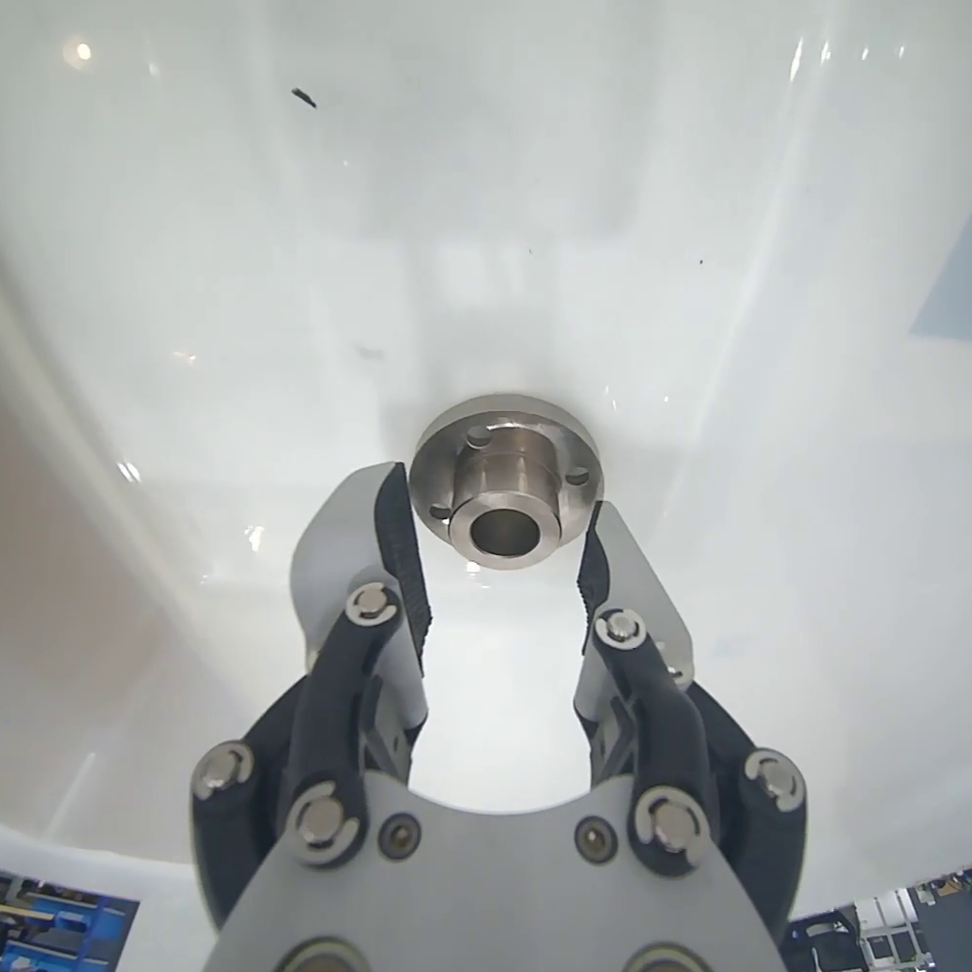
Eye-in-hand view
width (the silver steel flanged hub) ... 0.052 m
